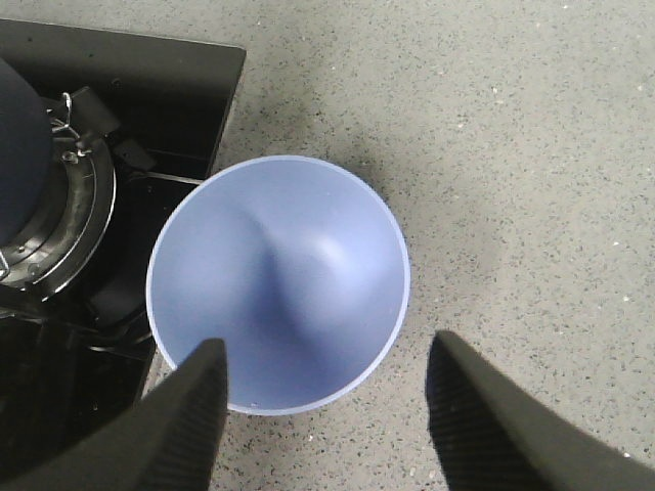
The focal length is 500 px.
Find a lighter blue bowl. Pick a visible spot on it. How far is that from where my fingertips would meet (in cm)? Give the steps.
Where the fingertips would meet: pixel (334, 370), depth ≈ 11.7 cm
Lighter blue bowl: pixel (280, 260), depth ≈ 35.0 cm
Ahead = object depth - fingertip depth = 35.0 - 11.7 = 23.3 cm
Right of the fingertips ≈ -3.6 cm
Down from the fingertips ≈ -1.4 cm
Distance = sqrt(ahead^2 + right^2 + down^2) = sqrt(23.3^2 + (-3.6)^2 + (-1.4)^2) = 23.6 cm
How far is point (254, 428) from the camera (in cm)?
32.5
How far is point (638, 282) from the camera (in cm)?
33.3
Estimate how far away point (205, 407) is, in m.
0.094
